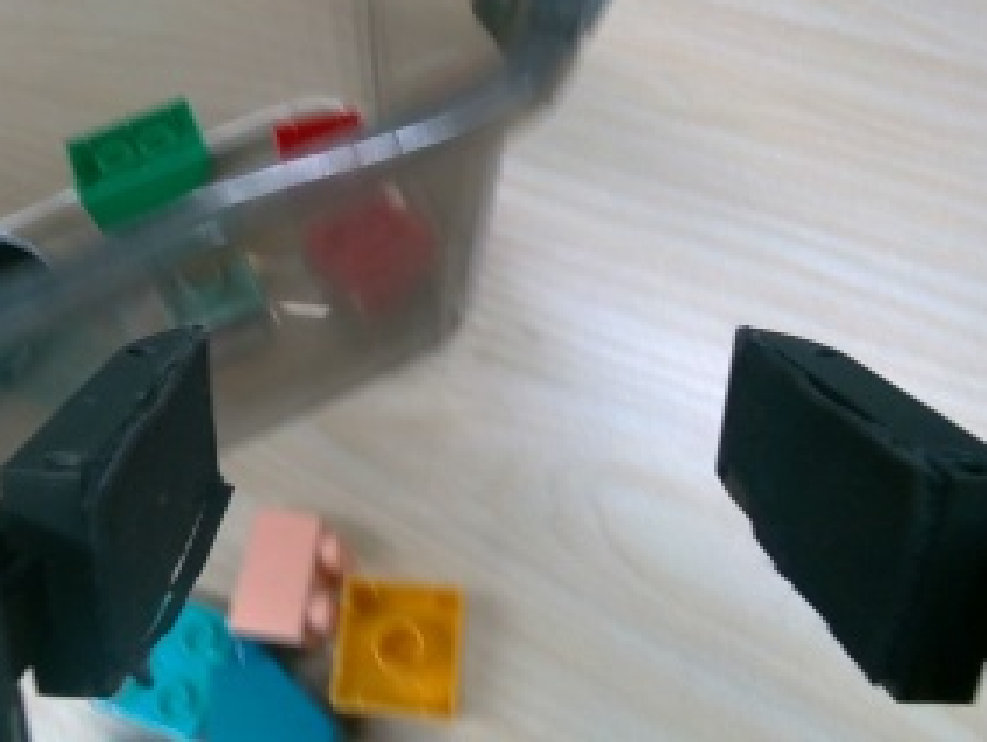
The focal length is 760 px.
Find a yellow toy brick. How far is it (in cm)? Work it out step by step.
Pixel: (400, 635)
Opposite edges: (337, 644), (459, 655)
Span in the image = sqrt((459 - 337)^2 + (655 - 644)^2) = 122 px
Real span: about 3.2 cm
Depth = focal length * real span / span in the image = 760 * 3.2 / 122 = 19.9 cm
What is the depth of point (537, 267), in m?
0.27
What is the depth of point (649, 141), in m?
0.29
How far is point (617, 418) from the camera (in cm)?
24.1
